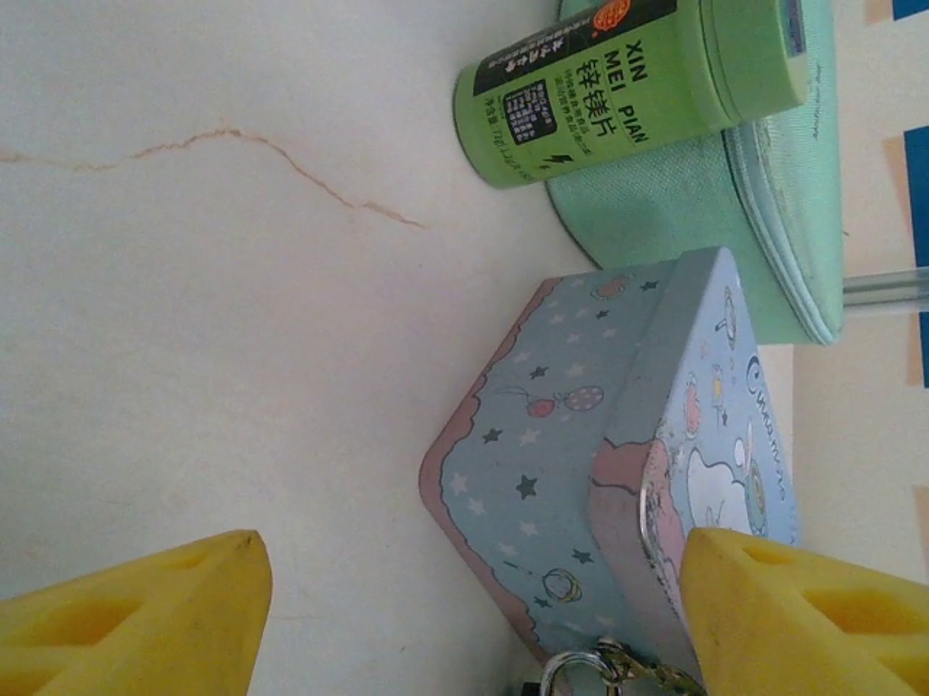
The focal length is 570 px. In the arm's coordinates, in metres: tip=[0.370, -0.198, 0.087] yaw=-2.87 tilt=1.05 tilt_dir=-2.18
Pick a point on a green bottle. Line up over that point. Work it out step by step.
Green bottle: pixel (633, 76)
Spot straight below the gripper: (239, 519)
Gap right in the image ~ 0.075 m
Gap up in the image ~ 0.122 m
Image right, in the arm's axes = (cos(yaw), sin(yaw)) = (cos(-2.87), sin(-2.87)) = (-0.963, -0.268)
Image up, in the arm's axes = (-sin(yaw), cos(yaw)) = (0.268, -0.963)
Move = gap right * image right + gap up * image up = 0.075 * (-0.963, -0.268) + 0.122 * (0.268, -0.963) = (-0.040, -0.138) m
New position = tip + move = (0.370, -0.198) + (-0.040, -0.138) = (0.330, -0.336) m
Length of the move = sqrt((-0.040)**2 + (-0.138)**2) = 0.144 m
Already lined up (within 0.02 m)? 0.144 >= 0.02, so no
